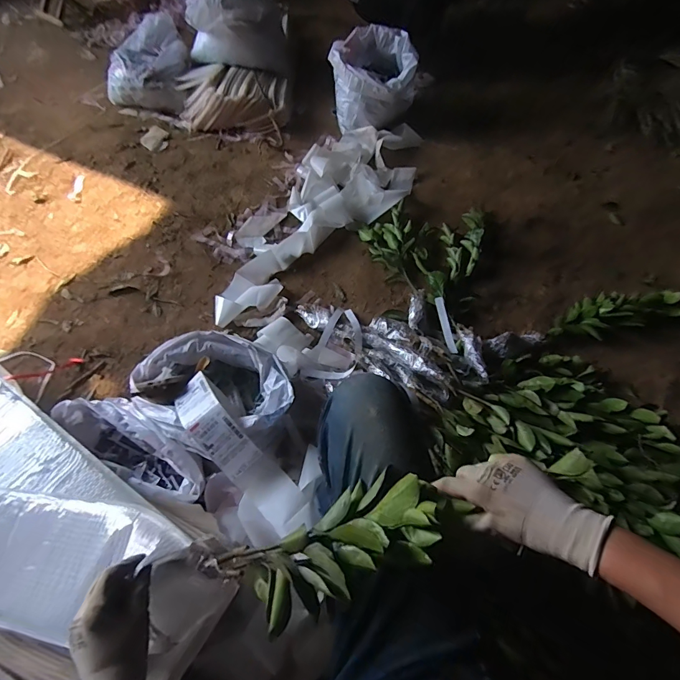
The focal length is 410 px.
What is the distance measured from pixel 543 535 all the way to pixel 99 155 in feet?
5.75

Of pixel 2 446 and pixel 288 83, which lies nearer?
pixel 2 446

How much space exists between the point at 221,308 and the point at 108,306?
338 millimetres

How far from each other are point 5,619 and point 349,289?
95.0 cm

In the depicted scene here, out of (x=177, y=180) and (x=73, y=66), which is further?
(x=73, y=66)

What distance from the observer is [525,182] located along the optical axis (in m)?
1.34

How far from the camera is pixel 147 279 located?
3.931 ft

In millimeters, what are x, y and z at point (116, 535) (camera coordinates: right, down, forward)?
(-323, 282, 586)

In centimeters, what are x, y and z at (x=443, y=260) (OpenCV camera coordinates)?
(29.6, -22.7, 115.9)

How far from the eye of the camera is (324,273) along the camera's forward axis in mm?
1212

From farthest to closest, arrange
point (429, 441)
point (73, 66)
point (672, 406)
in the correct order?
point (73, 66)
point (672, 406)
point (429, 441)

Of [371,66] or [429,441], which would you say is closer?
[429,441]

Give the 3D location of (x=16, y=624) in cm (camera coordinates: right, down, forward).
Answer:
(-46.1, 40.6, 57.8)

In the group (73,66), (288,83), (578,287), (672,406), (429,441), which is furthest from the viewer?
(73,66)

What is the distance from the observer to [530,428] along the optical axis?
76.5 centimetres

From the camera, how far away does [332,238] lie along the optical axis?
125.6 centimetres

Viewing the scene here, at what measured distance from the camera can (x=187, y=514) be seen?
73.0 centimetres

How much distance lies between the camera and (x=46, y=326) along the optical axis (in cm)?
111.2

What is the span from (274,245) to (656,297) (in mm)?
1048

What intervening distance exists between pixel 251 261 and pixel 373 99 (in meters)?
0.73

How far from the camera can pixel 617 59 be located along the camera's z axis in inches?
57.76

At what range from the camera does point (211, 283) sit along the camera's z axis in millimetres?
1195

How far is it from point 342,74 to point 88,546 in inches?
58.74
